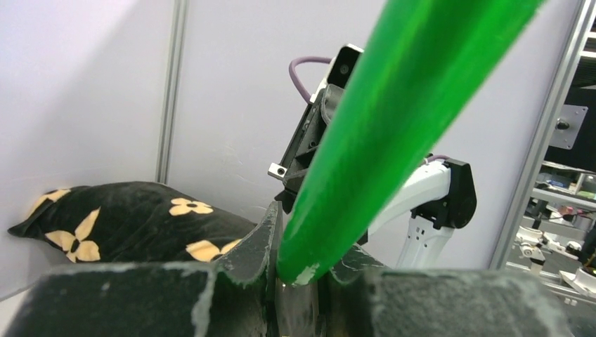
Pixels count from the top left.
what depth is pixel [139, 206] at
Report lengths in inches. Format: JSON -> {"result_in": 26.8}
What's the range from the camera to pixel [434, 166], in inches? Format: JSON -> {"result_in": 18.4}
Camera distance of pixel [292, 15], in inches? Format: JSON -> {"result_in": 32.8}
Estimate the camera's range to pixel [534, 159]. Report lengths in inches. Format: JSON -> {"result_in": 29.4}
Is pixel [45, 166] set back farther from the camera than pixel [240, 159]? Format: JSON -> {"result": false}
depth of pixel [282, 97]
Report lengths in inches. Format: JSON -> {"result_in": 34.3}
